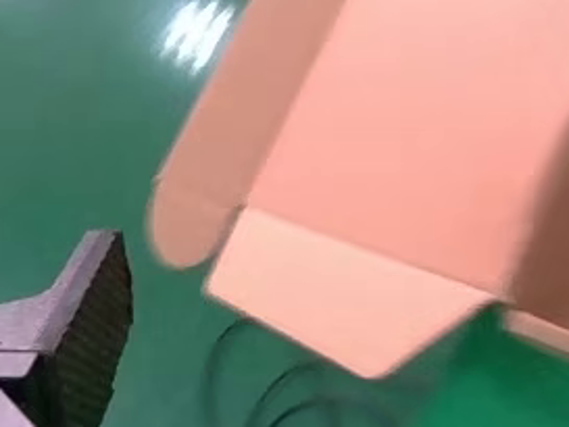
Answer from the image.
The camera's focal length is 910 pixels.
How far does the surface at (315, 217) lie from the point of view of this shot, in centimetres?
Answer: 39.1 centimetres or so.
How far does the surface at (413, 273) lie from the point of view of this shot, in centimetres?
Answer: 34.6 centimetres or so.
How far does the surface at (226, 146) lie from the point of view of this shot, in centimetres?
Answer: 43.3 centimetres or so.
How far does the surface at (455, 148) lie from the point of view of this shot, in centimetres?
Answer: 36.1 centimetres or so.
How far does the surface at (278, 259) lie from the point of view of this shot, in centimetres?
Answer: 38.9 centimetres or so.
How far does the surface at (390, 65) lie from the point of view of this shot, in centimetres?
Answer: 40.0 centimetres or so.
